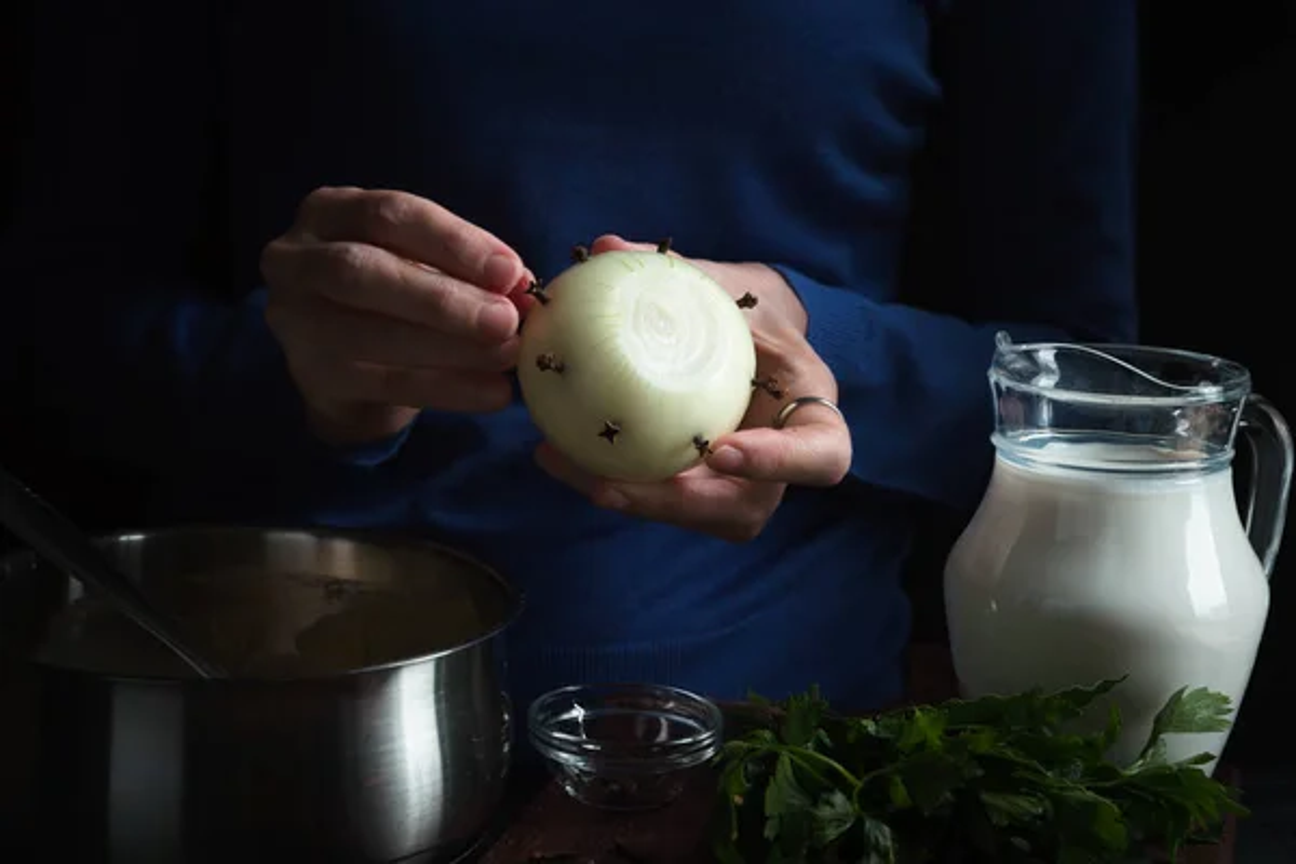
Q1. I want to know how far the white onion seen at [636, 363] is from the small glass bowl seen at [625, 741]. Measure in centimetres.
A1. About 16.4 centimetres

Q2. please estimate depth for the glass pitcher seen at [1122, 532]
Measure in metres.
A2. About 0.950 metres

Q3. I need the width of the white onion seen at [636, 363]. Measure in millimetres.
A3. About 91 millimetres

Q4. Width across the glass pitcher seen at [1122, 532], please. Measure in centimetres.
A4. About 16.6 centimetres

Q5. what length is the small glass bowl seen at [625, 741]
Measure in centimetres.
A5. About 7.5 centimetres

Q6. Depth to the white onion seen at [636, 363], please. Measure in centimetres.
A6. About 94.1 centimetres

